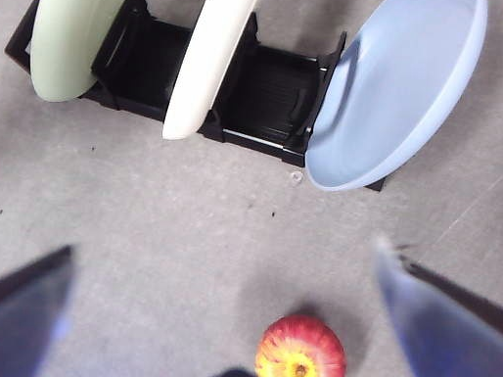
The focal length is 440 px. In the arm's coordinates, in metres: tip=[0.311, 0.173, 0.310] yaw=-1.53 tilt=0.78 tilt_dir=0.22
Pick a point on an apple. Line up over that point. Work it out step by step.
Apple: pixel (301, 358)
Spot straight below the gripper: (280, 322)
Gap right in the picture ≈ 0.021 m
Gap up in the picture ≈ -0.027 m
Picture right, in the arm's axes = (cos(yaw), sin(yaw)) = (cos(-1.53), sin(-1.53)) = (0.041, -0.999)
Picture up, in the arm's axes = (-sin(yaw), cos(yaw)) = (0.999, 0.041)
Move = gap right · picture right + gap up · picture up = 0.021 · (0.041, -0.999) + (-0.027) · (0.999, 0.041) = (-0.026, -0.022) m
Goal = tip + move = (0.311, 0.173) + (-0.026, -0.022) = (0.285, 0.151) m
Length of the move = √((-0.026)² + (-0.022)²) = 0.034 m
Already lined up (within 0.02 m)? 0.034 ≥ 0.02, so no
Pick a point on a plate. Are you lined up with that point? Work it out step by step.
Plate: pixel (401, 75)
Spot straight below the gripper: (280, 322)
Gap right in the picture ≈ 0.101 m
Gap up in the picture ≈ 0.164 m
Picture right, in the arm's axes = (cos(yaw), sin(yaw)) = (cos(-1.53), sin(-1.53)) = (0.041, -0.999)
Picture up, in the arm's axes = (-sin(yaw), cos(yaw)) = (0.999, 0.041)
Move = gap right · picture right + gap up · picture up = 0.101 · (0.041, -0.999) + 0.164 · (0.999, 0.041) = (0.168, -0.094) m
Goal = tip + move = (0.311, 0.173) + (0.168, -0.094) = (0.479, 0.079) m
Length of the move = √(0.168² + (-0.094)²) = 0.193 m
Lined up (within 0.02 m)? 0.193 ≥ 0.02, so no
